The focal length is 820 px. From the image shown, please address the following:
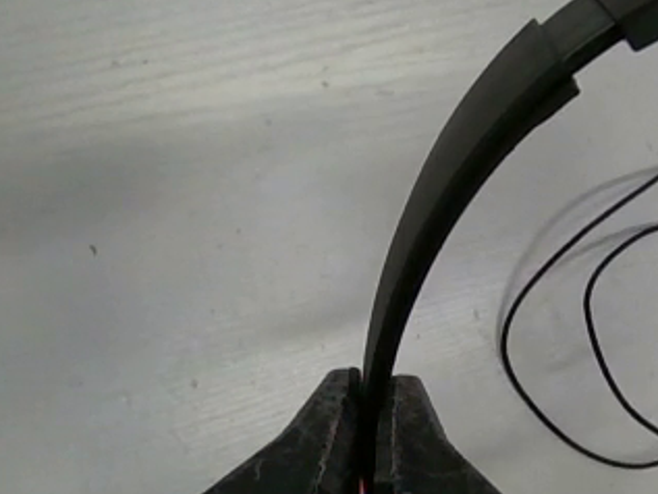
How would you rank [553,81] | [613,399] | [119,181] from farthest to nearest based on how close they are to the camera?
1. [613,399]
2. [119,181]
3. [553,81]

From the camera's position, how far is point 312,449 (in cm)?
10.4

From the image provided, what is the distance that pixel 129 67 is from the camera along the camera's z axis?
0.288 meters

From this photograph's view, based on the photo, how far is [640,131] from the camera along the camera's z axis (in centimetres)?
33.6

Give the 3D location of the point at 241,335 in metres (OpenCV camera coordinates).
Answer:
(-0.032, 0.033, 0.308)

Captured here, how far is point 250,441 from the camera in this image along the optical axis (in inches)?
12.34

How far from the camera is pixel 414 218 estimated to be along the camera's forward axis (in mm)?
119

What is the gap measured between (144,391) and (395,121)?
0.449ft

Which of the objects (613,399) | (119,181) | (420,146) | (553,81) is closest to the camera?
(553,81)

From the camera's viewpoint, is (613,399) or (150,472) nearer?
(150,472)

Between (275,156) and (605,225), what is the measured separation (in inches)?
5.60

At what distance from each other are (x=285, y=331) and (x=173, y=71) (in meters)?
0.101

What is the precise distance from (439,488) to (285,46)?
23.3 cm

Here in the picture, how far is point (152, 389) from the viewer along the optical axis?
30.3 cm

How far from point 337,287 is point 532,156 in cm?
9.5

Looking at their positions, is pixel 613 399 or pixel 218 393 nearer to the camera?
pixel 218 393

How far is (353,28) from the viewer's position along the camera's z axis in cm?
30.4

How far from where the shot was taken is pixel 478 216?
0.324 m

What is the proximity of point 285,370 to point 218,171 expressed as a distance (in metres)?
0.079

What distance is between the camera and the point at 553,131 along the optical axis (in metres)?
0.327

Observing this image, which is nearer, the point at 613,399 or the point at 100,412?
the point at 100,412

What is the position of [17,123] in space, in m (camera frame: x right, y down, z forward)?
(-0.102, -0.040, 0.282)

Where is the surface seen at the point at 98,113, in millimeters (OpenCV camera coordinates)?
(-77, -45, 288)
